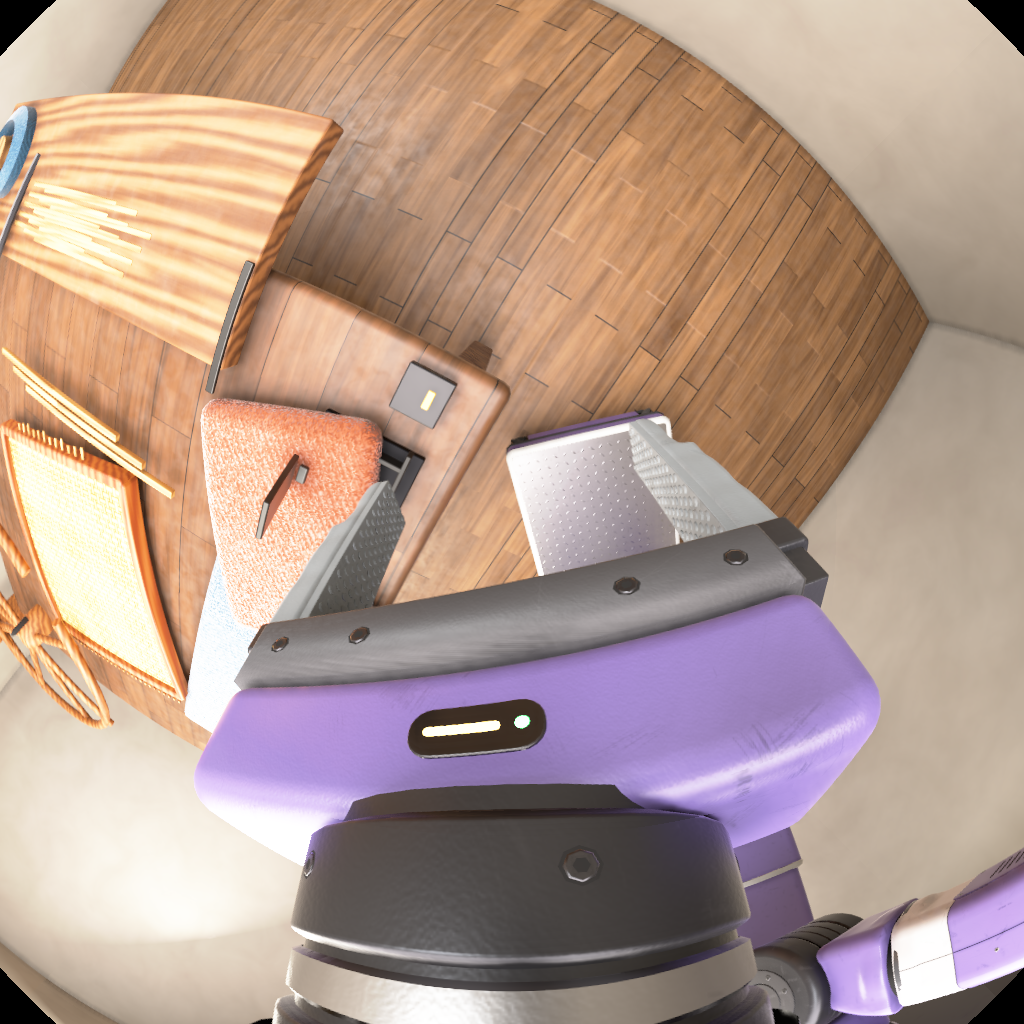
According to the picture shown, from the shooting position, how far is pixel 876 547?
3.776ft

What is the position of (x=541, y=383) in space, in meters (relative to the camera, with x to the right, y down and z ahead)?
(0.096, -0.418, 1.299)

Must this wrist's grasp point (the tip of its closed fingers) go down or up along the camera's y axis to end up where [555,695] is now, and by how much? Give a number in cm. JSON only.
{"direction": "down", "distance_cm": 4.2}

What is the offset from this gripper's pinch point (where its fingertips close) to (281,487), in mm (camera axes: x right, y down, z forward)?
(-307, -16, 306)

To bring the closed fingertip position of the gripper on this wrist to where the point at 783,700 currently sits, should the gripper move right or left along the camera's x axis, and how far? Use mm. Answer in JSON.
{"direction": "right", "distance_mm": 33}

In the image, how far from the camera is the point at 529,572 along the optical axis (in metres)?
1.652

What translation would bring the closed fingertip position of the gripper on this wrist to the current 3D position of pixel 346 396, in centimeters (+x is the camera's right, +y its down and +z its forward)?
(-25.9, -16.4, 41.0)

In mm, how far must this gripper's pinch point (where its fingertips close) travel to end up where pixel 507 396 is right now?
453

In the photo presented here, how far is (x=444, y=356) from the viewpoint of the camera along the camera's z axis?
1.894 ft

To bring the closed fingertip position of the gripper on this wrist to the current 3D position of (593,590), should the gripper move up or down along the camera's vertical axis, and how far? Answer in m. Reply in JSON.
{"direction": "down", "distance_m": 0.031}

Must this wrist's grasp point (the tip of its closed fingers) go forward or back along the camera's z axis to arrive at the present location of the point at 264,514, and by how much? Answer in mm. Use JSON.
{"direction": "forward", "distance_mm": 263}

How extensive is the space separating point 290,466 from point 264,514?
0.331ft

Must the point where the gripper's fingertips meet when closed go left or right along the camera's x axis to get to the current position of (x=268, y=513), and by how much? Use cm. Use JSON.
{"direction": "left", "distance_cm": 30.5}

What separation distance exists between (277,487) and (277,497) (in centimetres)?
2.0

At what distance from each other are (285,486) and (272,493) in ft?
0.235

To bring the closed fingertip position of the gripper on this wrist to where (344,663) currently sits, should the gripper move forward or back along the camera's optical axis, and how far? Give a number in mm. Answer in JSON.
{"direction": "back", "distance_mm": 118}

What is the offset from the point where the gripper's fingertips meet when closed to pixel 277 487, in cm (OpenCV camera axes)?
(-30.2, -1.5, 28.9)

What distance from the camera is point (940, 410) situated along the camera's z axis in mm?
985

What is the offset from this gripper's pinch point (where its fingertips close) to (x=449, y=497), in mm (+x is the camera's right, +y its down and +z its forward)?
(-105, -7, 504)

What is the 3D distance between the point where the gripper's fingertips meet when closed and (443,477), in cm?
49.2
